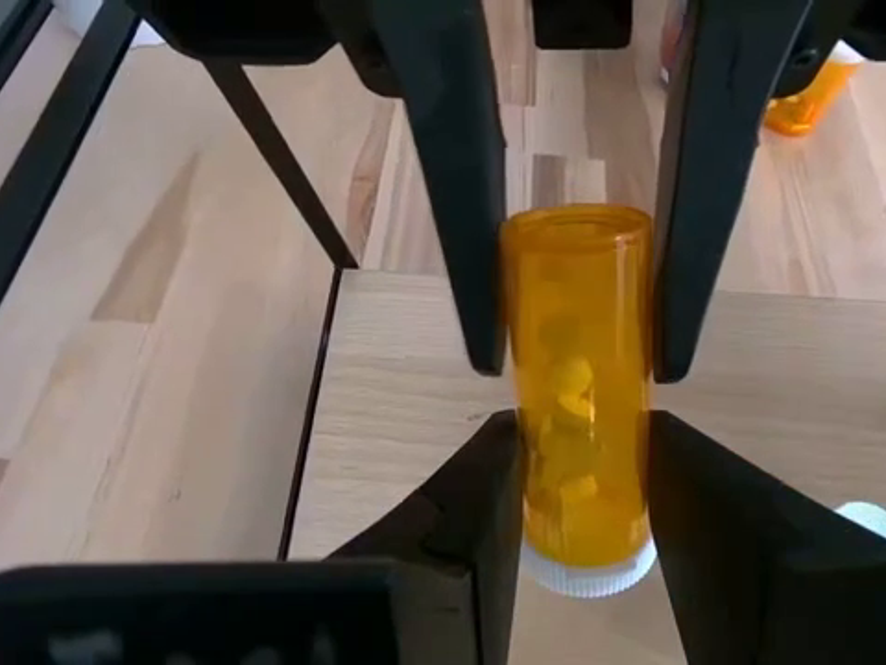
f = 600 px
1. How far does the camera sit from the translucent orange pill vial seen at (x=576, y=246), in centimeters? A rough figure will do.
About 9 cm from the camera.
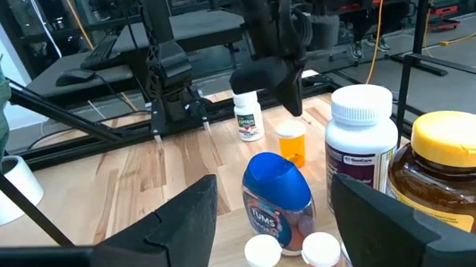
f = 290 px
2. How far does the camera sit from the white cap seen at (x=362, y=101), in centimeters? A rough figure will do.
About 24 cm from the camera.
